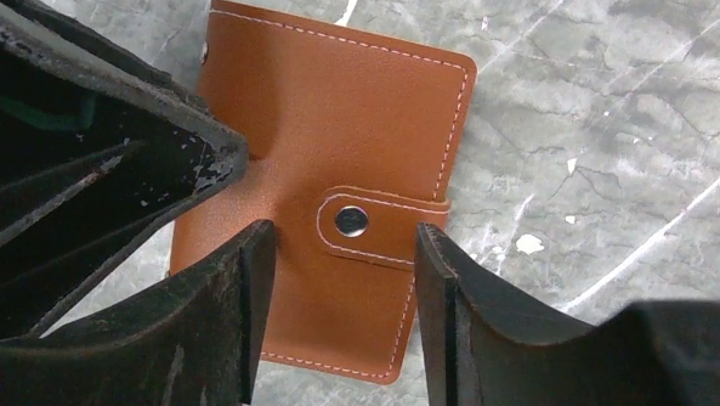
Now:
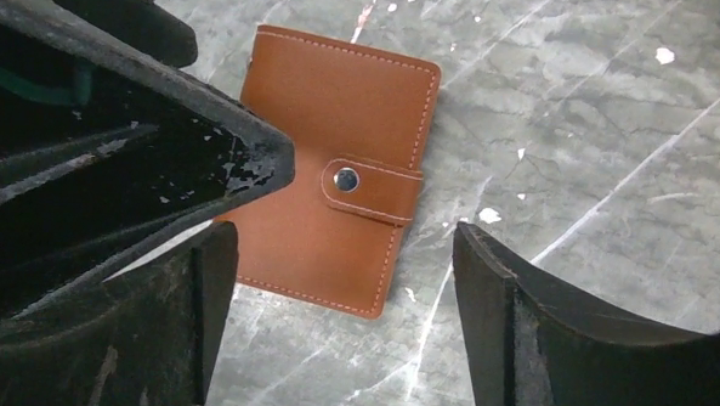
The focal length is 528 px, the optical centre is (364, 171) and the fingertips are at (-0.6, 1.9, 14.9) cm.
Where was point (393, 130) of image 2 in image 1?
[412, 150]
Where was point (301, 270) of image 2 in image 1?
[300, 332]
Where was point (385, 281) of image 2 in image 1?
[403, 339]
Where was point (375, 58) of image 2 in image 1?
[385, 51]
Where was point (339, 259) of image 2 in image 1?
[345, 317]
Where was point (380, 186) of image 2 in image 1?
[396, 226]
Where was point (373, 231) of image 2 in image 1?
[387, 281]
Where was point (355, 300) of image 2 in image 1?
[365, 364]
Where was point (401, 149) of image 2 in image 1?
[423, 174]
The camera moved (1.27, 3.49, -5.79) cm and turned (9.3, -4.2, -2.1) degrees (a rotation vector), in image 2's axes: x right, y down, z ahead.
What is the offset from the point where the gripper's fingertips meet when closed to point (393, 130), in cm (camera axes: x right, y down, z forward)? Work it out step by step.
Same point in image 1: (412, 150)
Lens distortion: small
With the camera's turn undone = (412, 150) rotated by (-9.3, 4.2, 2.1) degrees = (451, 239)
Disparity in y = 239 − 130 = 109 px
Pixels from centre = 239 − 171 = 68 px
Depth = (focal length × move down − pixels from centre × move ahead) / disparity = (528 × 3.49 − 68 × (-5.79)) / 109 = (1842.72 − (-393.72)) / 109 = 2236.44 / 109 = 20.5 cm
Right of the camera = (x − centre x) × depth / focal length = (393 − 364) × 20.5 / 528 = 1.1 cm
Down from the camera = (y − centre y) × depth / focal length = (130 − 171) × 20.5 / 528 = -1.6 cm
Offset = (right, down, depth) − fingertips = (1.1, -1.6, 20.5) − (-0.6, 1.9, 14.9) = (1.7, -3.5, 5.6) cm
Is that point where the fingertips would close? no
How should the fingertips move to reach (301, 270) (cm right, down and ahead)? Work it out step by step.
Same point in image 1: (300, 332)
Lens distortion: small
With the camera's turn undone = (300, 332) rotated by (-9.3, 4.2, 2.1) degrees = (328, 428)
Disparity in y = 428 − 270 = 158 px
Pixels from centre = 428 − 171 = 257 px
Depth = (focal length × move down − pixels from centre × move ahead) / disparity = (528 × 3.49 − 257 × (-5.79)) / 158 = (1842.72 − (-1488.03)) / 158 = 3330.75 / 158 = 21.1 cm
Right of the camera = (x − centre x) × depth / focal length = (301 − 364) × 21.1 / 528 = -2.5 cm
Down from the camera = (y − centre y) × depth / focal length = (270 − 171) × 21.1 / 528 = 4.0 cm
Offset = (right, down, depth) − fingertips = (-2.5, 4.0, 21.1) − (-0.6, 1.9, 14.9) = (-1.9, 2.1, 6.2) cm
Is that point where the fingertips would close? no
